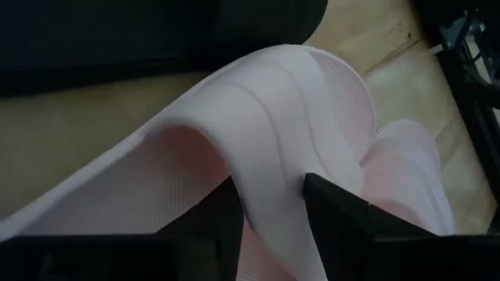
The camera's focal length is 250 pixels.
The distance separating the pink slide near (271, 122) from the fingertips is 0.029 metres.
